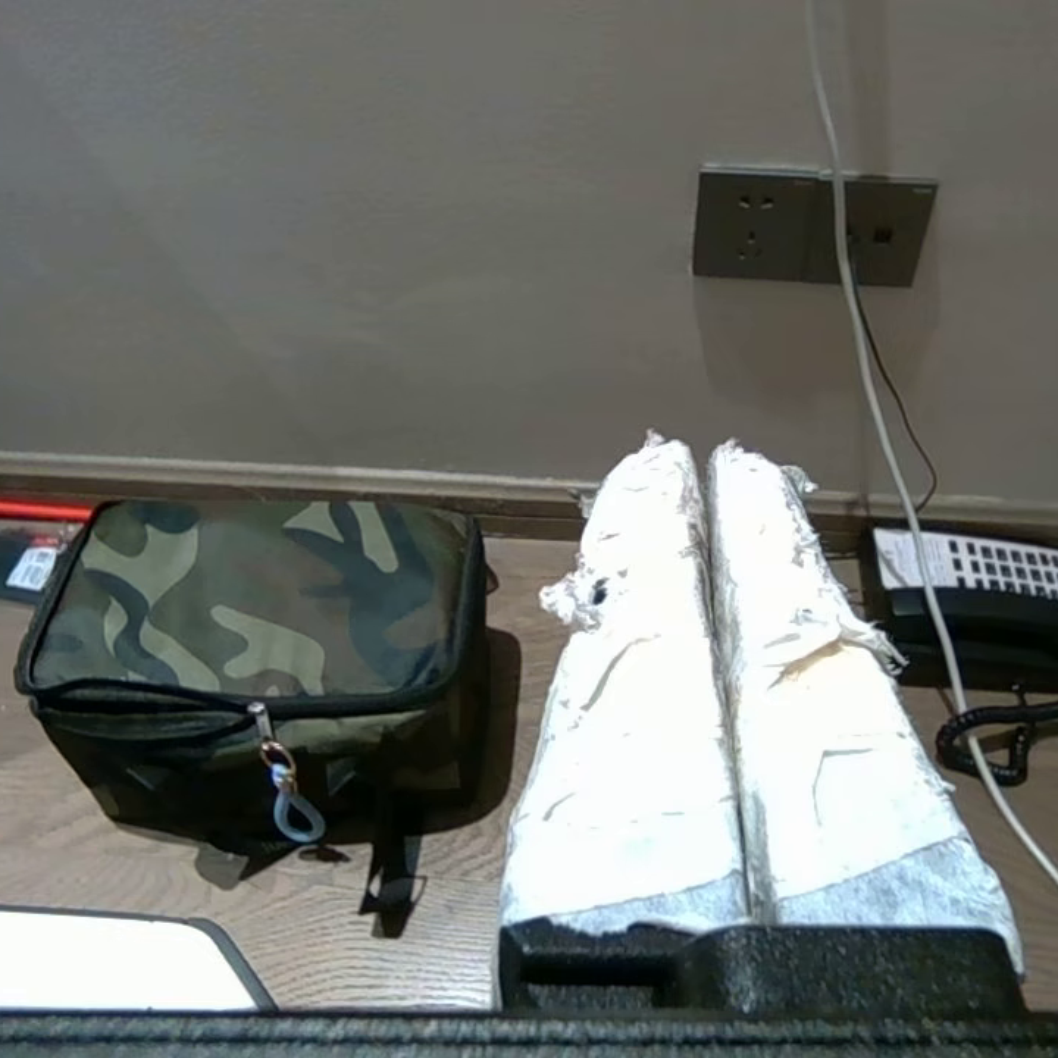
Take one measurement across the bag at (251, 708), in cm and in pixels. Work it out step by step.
Actual size ≈ 27.9 cm
Edge pixels: (248, 852), (256, 501)
Size in the image = sqrt((256 - 248)^2 + (852 - 501)^2) = 351 px
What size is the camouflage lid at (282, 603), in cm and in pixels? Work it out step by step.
Actual size ≈ 30.9 cm
Edge pixels: (41, 603), (462, 603)
Size in the image = 462 - 41 = 421 px
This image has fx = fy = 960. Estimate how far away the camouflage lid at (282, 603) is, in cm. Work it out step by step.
Depth = focal length * actual size / size in the image = 960 * 30.9 / 421 = 70.5 cm
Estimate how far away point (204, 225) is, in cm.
76.2
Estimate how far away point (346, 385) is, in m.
0.878
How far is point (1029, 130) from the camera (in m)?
0.668
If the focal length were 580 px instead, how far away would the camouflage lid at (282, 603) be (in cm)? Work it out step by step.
Depth = focal length * actual size / size in the image = 580 * 30.9 / 421 = 42.6 cm
